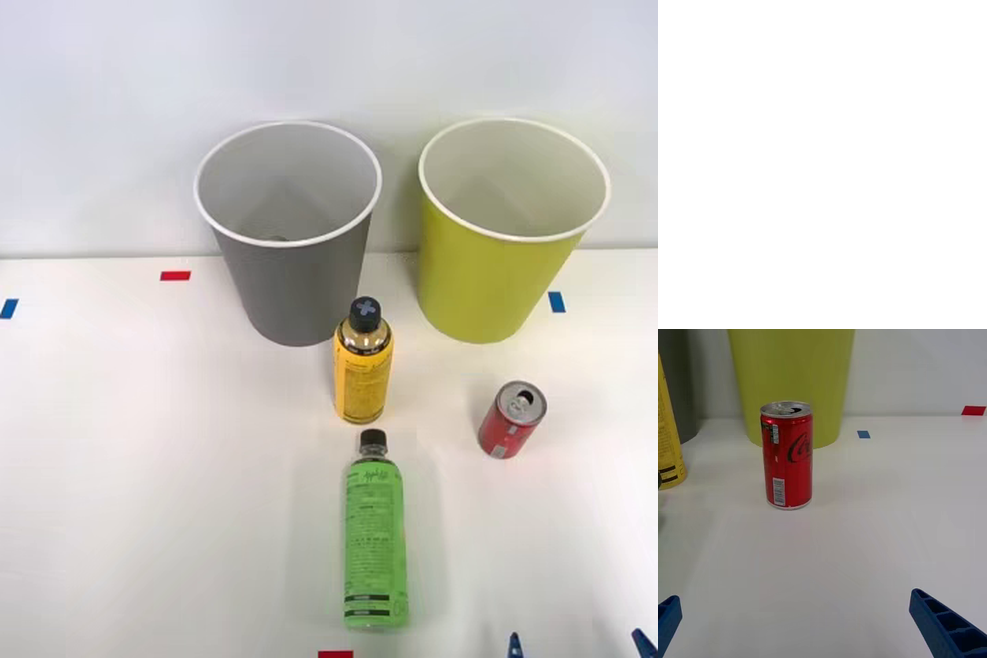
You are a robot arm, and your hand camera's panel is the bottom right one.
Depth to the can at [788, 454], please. The depth is 30.1 centimetres.
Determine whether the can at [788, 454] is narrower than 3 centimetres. No.
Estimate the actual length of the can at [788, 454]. Somewhere around 11.1 centimetres.
